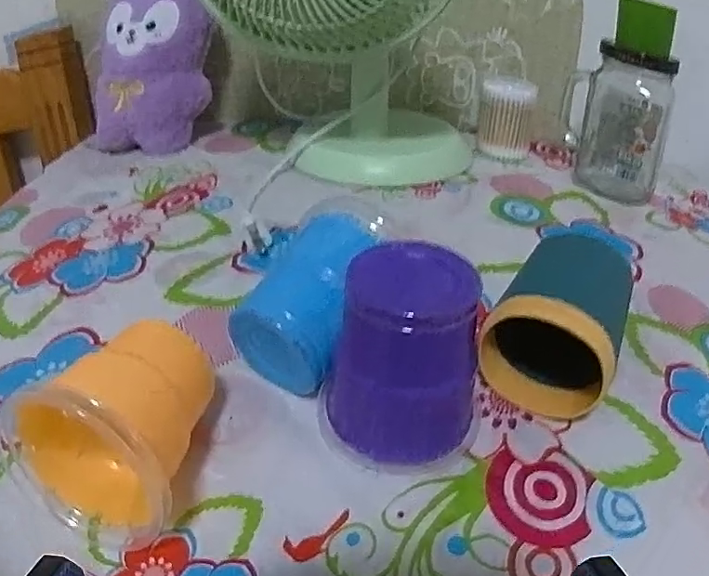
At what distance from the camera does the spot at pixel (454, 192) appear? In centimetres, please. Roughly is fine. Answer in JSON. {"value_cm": 47}
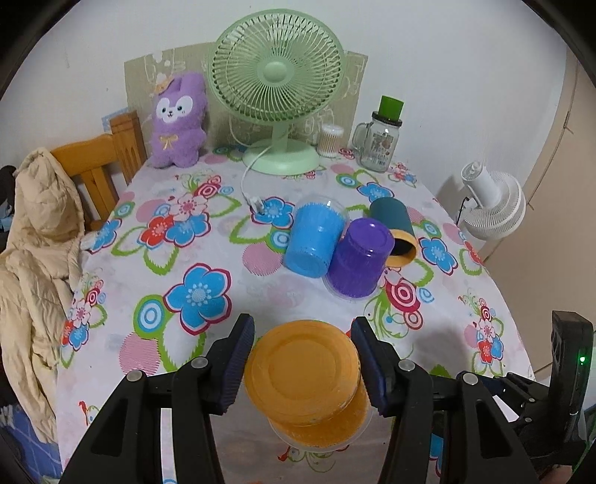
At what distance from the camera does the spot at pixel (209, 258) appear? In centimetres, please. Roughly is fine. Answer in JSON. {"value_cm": 28}
